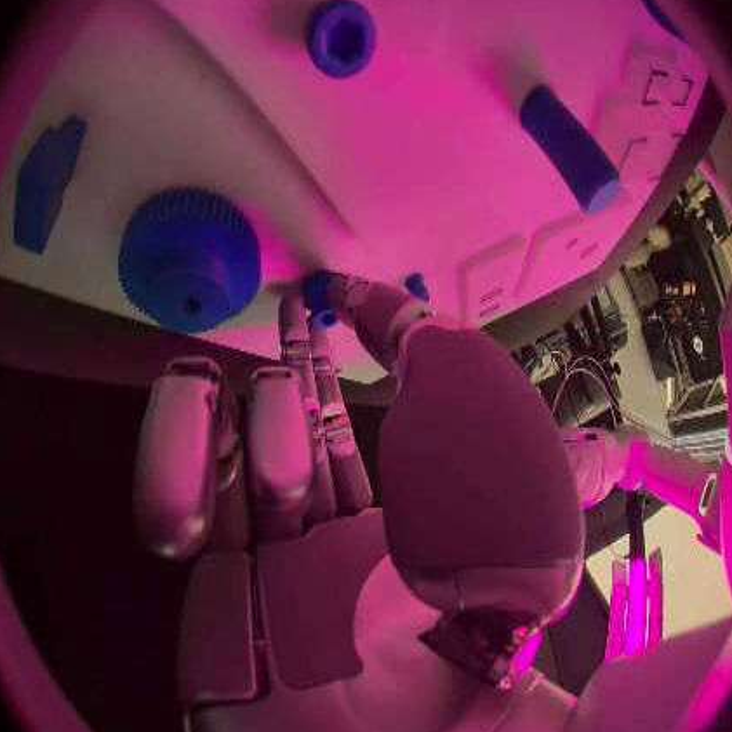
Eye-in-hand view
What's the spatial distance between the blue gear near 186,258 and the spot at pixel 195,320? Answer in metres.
0.028
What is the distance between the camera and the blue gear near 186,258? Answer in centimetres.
6.3
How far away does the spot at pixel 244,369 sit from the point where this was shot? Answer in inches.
7.5
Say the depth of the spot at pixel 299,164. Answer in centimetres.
7.0
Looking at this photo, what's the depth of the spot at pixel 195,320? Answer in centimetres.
8.5
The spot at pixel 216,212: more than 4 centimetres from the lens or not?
Yep.
